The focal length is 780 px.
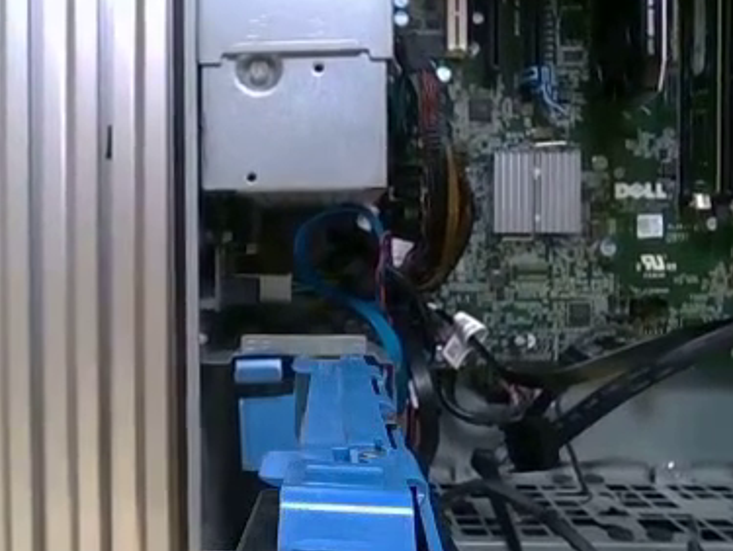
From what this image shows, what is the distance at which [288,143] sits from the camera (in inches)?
10.17

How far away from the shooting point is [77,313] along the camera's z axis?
41.8cm

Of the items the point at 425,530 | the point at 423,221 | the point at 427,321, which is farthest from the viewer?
the point at 423,221

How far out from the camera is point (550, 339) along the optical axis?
0.412 metres

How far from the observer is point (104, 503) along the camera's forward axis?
41.9cm

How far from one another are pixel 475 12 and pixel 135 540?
336 millimetres

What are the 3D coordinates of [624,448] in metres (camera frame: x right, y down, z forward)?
(0.137, 0.093, 0.431)

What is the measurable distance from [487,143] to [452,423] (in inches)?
5.81

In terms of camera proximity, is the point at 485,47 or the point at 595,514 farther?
the point at 485,47

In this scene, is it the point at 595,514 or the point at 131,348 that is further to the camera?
the point at 131,348

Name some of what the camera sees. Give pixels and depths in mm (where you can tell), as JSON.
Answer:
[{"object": "blue cable", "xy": [337, 245]}, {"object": "blue bracket", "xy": [346, 528], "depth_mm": 113}]

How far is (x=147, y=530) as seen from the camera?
1.383 feet

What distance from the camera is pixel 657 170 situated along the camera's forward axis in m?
0.412

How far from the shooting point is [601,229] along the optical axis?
411 mm

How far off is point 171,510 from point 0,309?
0.148 metres

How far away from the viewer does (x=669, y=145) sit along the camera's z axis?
412mm

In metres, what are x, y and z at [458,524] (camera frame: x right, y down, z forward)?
(0.041, 0.113, 0.355)

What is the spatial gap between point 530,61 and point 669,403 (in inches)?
7.68
